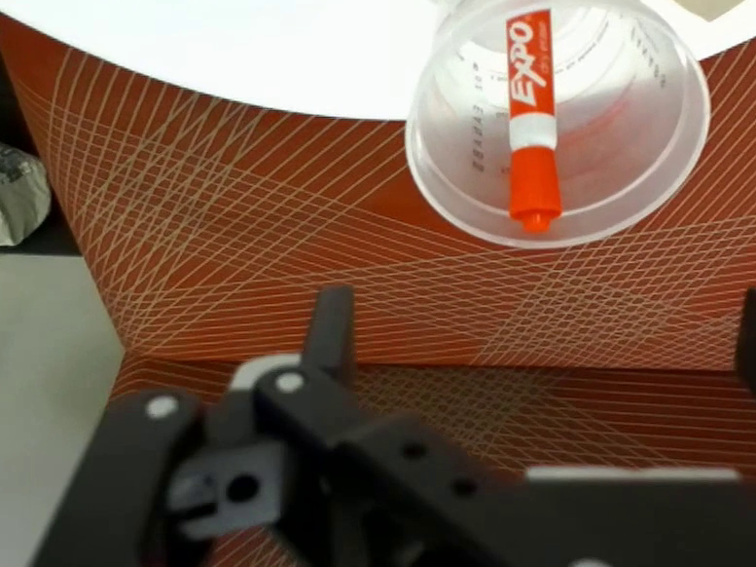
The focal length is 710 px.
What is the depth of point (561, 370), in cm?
89.1
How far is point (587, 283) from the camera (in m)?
0.81
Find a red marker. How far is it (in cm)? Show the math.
Pixel: (530, 75)
Endpoints: (509, 123), (556, 120)
Apparent size = √((556 − 509)² + (123 − 120)²) = 47 px
Actual size ≈ 1.6 cm
Depth = focal length × actual size / apparent size = 710 × 1.6 / 47 = 24.2 cm
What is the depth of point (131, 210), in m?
0.73
